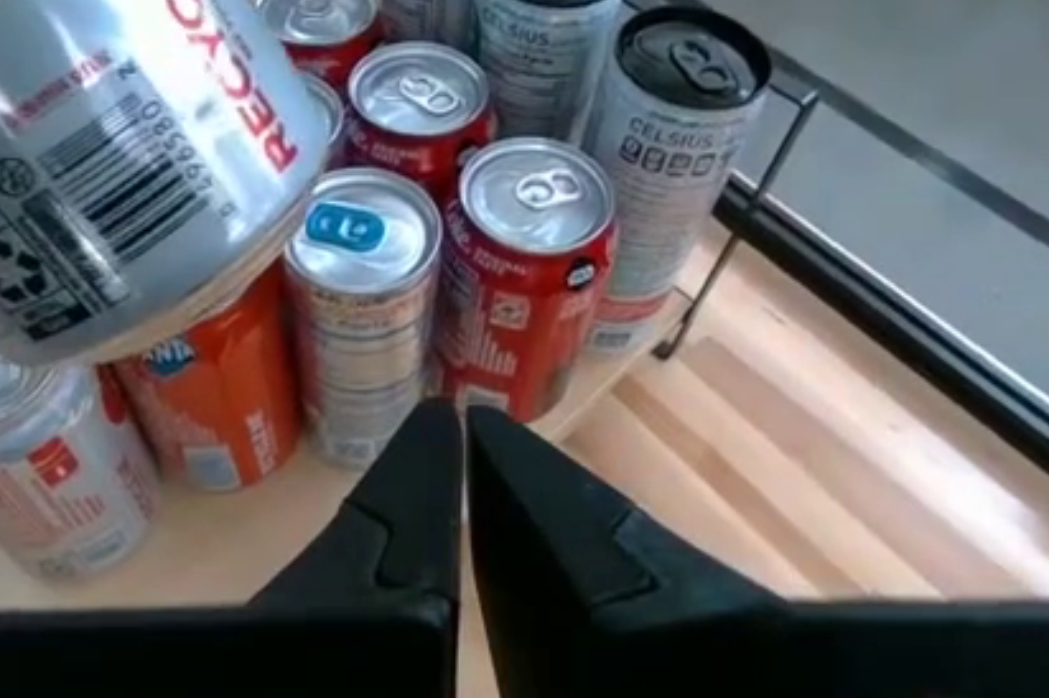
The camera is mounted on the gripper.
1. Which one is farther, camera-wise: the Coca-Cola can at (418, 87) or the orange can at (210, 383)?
I think the Coca-Cola can.
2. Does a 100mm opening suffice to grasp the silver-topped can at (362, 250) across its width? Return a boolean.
true
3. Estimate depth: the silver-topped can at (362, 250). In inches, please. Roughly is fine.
Somewhere near 10in.
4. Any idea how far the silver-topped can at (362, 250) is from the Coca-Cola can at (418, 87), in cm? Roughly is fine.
I'd say 9cm.
